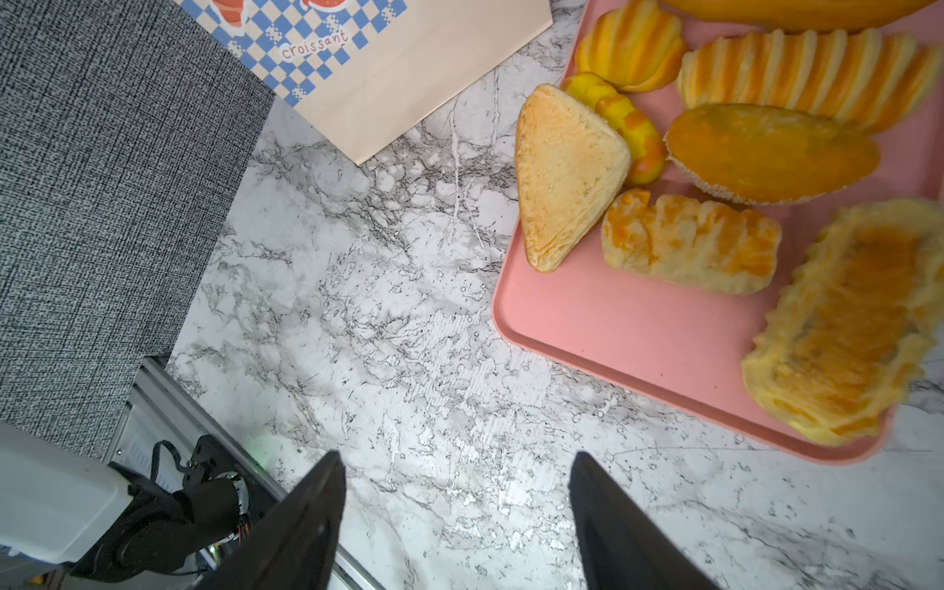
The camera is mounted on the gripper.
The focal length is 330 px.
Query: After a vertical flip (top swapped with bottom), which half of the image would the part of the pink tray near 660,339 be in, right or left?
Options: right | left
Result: right
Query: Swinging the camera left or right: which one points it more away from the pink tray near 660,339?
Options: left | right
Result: left
